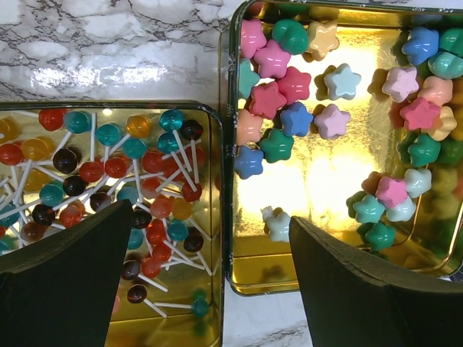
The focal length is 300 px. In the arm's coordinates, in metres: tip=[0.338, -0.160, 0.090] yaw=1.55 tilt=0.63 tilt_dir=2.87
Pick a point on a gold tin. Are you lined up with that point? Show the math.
Gold tin: pixel (311, 185)
Going straight down, the gripper lands at: (195, 192)
Error right in the picture ≈ 0.089 m
Error up in the picture ≈ -0.002 m
Picture right, in the arm's axes = (cos(yaw), sin(yaw)) = (cos(1.55), sin(1.55)) = (0.021, 1.000)
Picture up, in the arm's axes = (-sin(yaw), cos(yaw)) = (-1.000, 0.021)
Move = error right × picture right + error up × picture up = 0.089 × (0.021, 1.000) + (-0.002) × (-1.000, 0.021) = (0.004, 0.089) m
New position = tip + move = (0.338, -0.160) + (0.004, 0.089) = (0.342, -0.071) m
Length of the move = √(0.004² + 0.089²) = 0.089 m
Lined up (within 0.02 m)? 0.089 ≥ 0.02, so no
